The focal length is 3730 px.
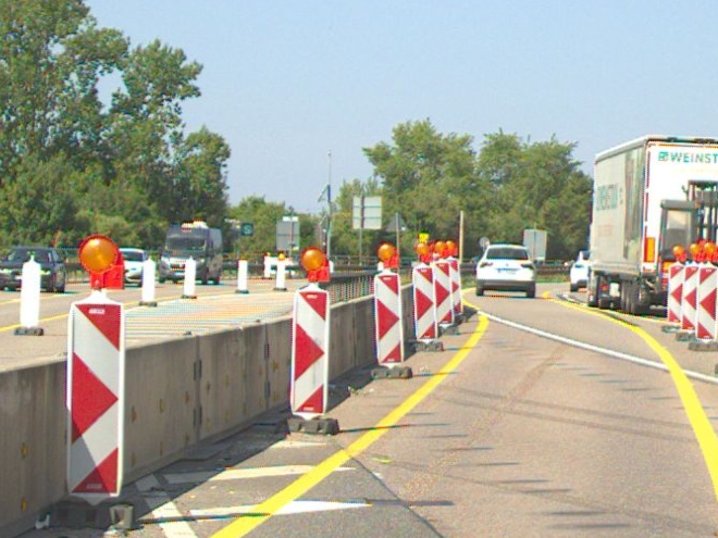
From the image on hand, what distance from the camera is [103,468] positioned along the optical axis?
2003 cm

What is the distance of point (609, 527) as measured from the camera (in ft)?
68.2

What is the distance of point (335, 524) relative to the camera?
2084 centimetres

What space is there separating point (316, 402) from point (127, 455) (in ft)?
44.7

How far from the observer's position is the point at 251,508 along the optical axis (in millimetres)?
22111

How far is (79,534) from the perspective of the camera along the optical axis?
1969cm

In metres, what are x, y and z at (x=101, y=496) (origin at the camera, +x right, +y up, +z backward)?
(-1.35, -1.19, -19.65)

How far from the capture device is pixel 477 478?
25.5 m

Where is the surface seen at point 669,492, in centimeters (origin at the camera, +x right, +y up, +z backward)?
(197, -141, -2355)

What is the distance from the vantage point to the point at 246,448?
28.3 meters

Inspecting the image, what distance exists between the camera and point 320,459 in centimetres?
2737

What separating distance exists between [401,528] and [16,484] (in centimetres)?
312

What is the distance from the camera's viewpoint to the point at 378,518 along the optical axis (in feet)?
70.0

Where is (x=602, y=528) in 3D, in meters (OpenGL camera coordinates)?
(1.33, -1.42, -20.46)
